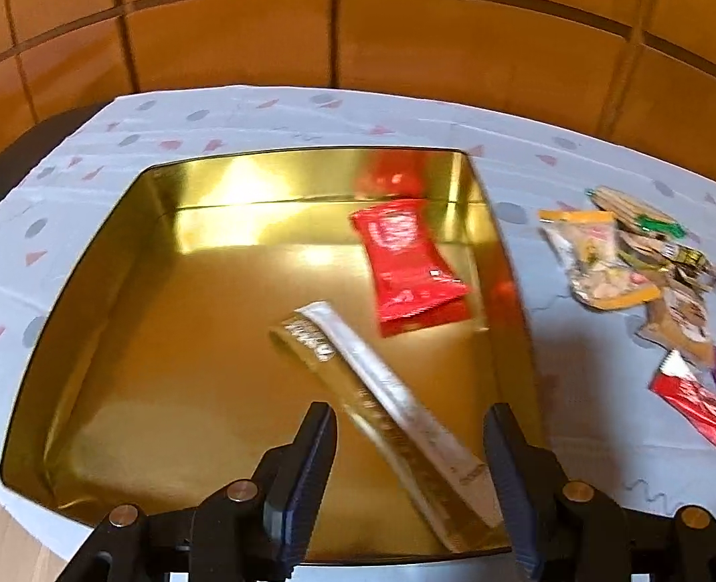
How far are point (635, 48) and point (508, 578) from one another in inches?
22.48

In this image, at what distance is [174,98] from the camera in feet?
1.76

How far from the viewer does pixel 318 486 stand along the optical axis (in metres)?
0.09

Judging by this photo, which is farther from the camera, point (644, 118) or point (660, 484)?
point (644, 118)

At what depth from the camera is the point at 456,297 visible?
257 mm

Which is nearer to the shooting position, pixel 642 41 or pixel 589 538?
pixel 589 538

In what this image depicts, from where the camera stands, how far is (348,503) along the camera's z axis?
18.7cm

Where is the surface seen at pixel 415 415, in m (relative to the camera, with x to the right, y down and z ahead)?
(0.029, 0.063, 0.201)

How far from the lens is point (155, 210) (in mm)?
336

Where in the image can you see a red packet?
(409, 264)

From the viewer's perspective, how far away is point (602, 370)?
0.23m

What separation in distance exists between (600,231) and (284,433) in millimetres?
264

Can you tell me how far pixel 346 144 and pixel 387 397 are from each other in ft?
0.93

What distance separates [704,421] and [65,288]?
0.43 m

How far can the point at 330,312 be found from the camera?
0.25 m

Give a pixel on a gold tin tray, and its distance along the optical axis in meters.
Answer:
[151, 338], 0.258 meters

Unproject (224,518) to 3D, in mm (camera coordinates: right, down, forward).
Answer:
(-27, 43, 68)

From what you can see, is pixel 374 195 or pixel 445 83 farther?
pixel 445 83

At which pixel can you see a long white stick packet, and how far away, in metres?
(392,405), 0.203 metres

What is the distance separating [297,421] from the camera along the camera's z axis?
219mm
